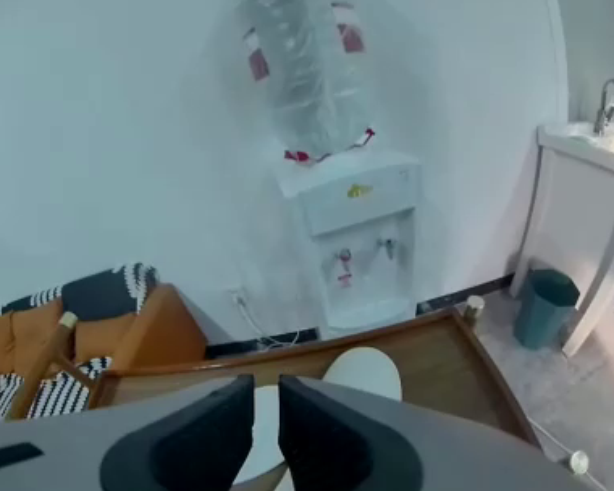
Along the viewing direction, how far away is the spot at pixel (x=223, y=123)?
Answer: It's roughly 25.1 in from the lens.
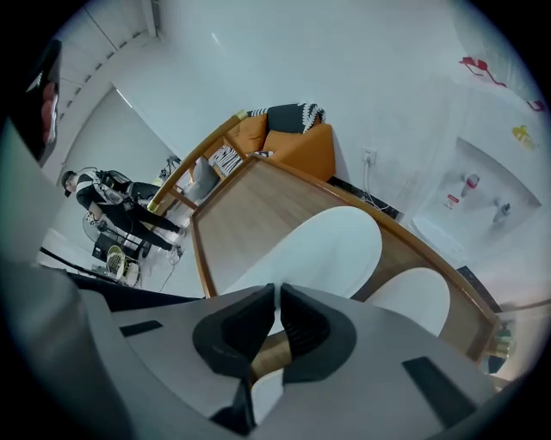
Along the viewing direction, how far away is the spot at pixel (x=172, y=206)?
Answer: It's roughly 99.4 in from the lens.
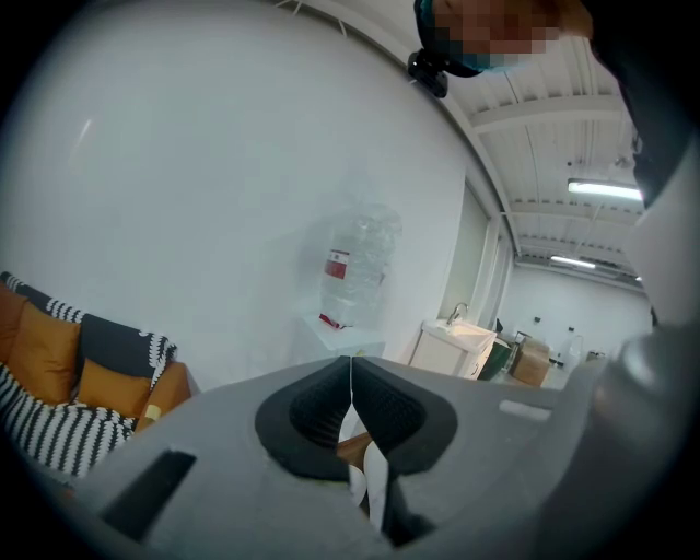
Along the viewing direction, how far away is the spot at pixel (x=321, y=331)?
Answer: It's roughly 24.2 in from the lens.
